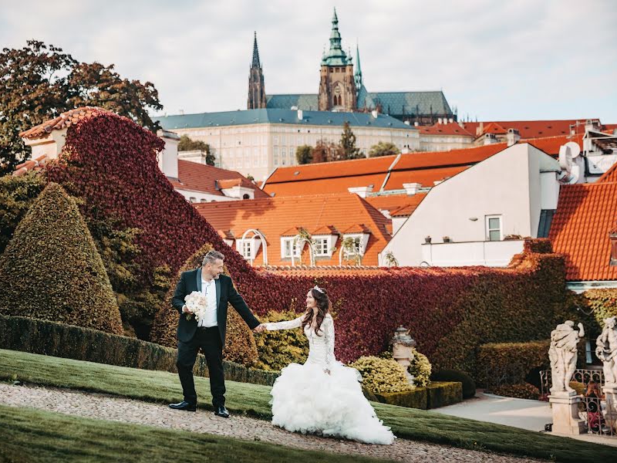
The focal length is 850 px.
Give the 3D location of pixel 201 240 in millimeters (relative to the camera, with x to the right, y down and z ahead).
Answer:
(-2573, 214, 20540)

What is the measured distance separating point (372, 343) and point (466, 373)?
19.0 feet

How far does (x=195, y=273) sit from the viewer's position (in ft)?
36.2

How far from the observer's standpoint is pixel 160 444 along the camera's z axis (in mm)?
8582

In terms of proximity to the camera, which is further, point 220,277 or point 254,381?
point 254,381

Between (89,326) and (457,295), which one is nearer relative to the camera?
(89,326)

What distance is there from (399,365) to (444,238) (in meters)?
16.3

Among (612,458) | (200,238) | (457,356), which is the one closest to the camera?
(612,458)

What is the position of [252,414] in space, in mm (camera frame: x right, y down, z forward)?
(-763, 2500, 11639)

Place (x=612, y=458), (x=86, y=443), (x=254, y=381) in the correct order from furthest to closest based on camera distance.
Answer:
(x=254, y=381) > (x=612, y=458) > (x=86, y=443)

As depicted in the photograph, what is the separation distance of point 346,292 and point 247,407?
11.4 m

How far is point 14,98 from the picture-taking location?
39.2 meters

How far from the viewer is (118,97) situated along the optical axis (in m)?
39.8

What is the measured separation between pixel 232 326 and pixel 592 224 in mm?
23138

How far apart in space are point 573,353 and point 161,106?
91.5 feet

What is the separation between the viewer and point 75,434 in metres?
8.35

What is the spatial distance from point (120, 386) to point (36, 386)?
1.11 m

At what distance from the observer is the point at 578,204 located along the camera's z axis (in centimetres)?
3769

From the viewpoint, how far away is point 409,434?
12277 mm

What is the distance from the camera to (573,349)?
20455 millimetres

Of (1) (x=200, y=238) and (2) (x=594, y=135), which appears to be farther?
(2) (x=594, y=135)

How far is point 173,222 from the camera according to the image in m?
20.0

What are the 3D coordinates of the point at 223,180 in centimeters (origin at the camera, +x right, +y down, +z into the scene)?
(-741, -439, 7411)
